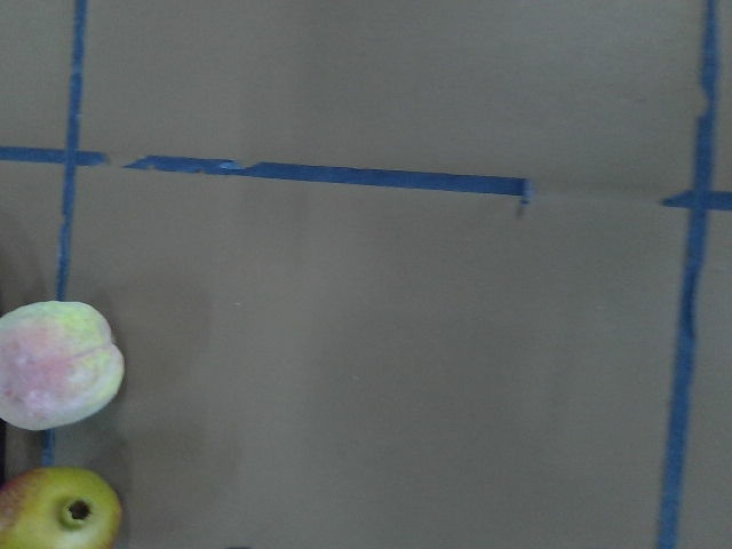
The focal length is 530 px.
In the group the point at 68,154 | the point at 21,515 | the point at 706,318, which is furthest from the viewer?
the point at 68,154

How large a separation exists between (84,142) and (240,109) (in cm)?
11.7

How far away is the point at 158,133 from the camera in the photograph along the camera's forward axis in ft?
1.159

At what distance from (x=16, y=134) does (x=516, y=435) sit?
1.294 feet

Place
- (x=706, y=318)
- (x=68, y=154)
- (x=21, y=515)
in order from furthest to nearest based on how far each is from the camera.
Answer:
(x=68, y=154), (x=21, y=515), (x=706, y=318)

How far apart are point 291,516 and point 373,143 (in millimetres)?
239

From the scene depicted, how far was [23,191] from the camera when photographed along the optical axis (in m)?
0.375

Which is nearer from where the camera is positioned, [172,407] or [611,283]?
[611,283]

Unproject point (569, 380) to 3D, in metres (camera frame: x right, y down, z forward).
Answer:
(0.115, 0.061, 0.301)

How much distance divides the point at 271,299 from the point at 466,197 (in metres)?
0.137

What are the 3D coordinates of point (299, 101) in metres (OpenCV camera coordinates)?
(-0.043, -0.108, 0.333)

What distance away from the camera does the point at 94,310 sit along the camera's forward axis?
13.67 inches

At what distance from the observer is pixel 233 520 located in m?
0.342

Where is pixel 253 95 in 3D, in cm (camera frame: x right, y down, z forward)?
(-7.3, -11.4, 33.9)

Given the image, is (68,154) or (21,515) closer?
(21,515)

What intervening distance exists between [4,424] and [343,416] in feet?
0.828

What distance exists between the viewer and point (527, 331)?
30.5 cm

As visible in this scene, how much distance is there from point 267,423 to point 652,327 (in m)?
0.236

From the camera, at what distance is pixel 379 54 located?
0.323m

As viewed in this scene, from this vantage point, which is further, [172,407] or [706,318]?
[172,407]

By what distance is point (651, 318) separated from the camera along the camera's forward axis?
0.292 metres

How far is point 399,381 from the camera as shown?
321 millimetres

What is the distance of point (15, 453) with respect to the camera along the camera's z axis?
1.237ft
